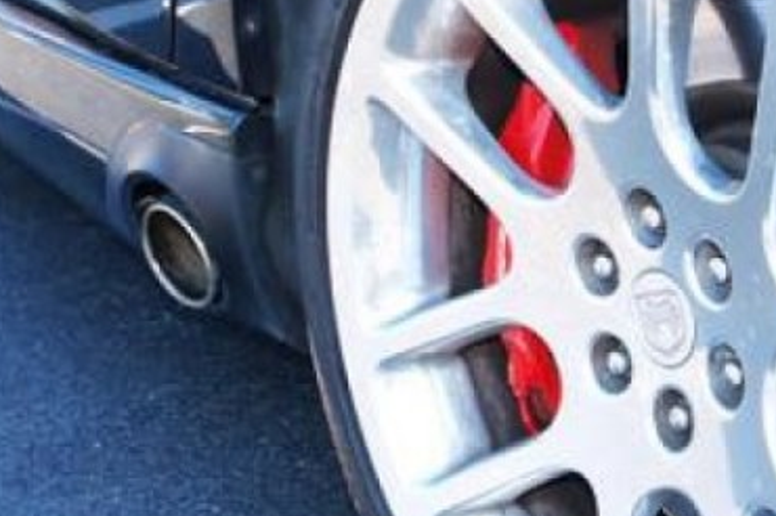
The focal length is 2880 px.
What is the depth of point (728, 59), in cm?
156.7
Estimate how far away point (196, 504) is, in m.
1.963
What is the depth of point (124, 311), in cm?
228.2
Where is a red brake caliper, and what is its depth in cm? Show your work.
Location: (552, 170)
Endpoints: (523, 422), (569, 24)
Span in pixels = √((569 − 523)² + (422 − 24)²) = 401 px
True span ≈ 23.6 cm
Depth = focal length × true span / span in pixels = 2880 × 23.6 / 401 = 169.5 cm
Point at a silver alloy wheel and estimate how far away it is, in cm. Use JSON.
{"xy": [636, 332], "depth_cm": 152.9}
